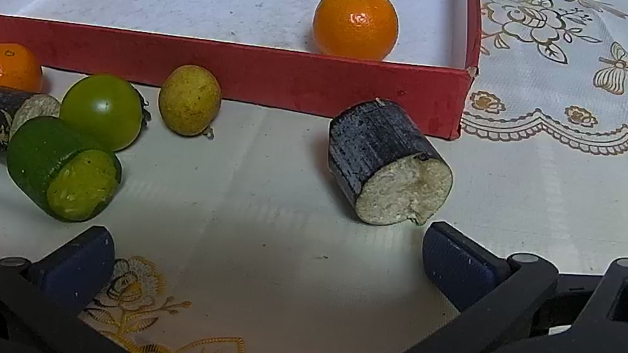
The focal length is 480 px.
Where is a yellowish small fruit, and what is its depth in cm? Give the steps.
Position in the image: (190, 96)
Edge pixels: (173, 131), (205, 69)
Size in the image = √((205 - 173)² + (131 - 69)²) = 70 px
Real size ≈ 3.0 cm
Depth = focal length · real size / size in the image = 480 · 3.0 / 70 = 20.6 cm
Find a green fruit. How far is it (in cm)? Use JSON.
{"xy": [100, 104], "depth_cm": 18.7}
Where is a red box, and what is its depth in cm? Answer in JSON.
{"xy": [286, 79], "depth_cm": 20.6}
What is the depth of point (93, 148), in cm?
16.4
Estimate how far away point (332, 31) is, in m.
0.23
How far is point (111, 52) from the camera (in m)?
0.23
